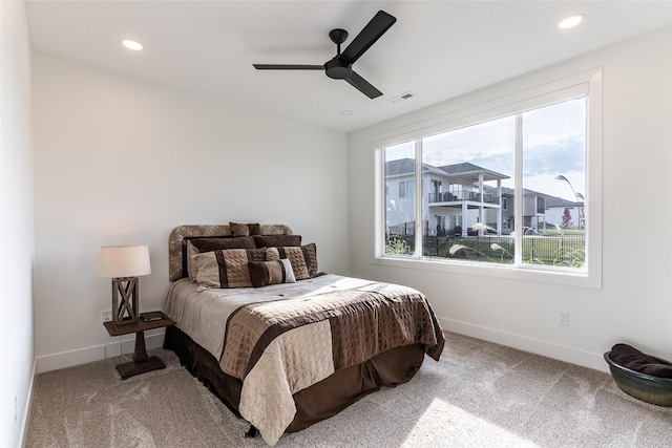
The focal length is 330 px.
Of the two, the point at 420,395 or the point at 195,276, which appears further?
the point at 195,276

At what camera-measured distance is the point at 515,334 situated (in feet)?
10.8

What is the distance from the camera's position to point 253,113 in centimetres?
408

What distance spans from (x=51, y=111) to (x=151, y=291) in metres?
1.78

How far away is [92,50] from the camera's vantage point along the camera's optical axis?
108 inches

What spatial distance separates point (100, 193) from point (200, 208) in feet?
2.94

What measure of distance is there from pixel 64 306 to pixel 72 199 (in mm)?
922

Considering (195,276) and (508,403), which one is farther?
(195,276)

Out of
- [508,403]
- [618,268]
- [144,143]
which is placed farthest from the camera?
[144,143]

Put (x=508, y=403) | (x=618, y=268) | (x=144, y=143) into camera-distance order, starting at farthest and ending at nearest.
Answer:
1. (x=144, y=143)
2. (x=618, y=268)
3. (x=508, y=403)

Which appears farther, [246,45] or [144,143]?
[144,143]

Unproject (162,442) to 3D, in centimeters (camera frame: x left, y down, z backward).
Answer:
(97, 122, -187)

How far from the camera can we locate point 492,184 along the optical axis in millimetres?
3602

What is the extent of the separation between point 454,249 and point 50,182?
402 cm

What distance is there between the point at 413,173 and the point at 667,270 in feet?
8.54

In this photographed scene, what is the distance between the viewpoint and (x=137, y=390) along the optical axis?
8.01ft

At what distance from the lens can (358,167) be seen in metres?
4.98

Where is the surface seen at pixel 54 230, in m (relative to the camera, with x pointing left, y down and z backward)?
(2.37, 0.05, -2.80)

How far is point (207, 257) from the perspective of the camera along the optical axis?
10.2 feet

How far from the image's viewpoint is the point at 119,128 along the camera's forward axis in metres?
3.13

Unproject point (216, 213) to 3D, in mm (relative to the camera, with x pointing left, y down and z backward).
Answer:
(1339, -118, -3748)

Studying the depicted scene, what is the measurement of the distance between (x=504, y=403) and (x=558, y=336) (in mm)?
1156

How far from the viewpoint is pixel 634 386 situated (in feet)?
7.46
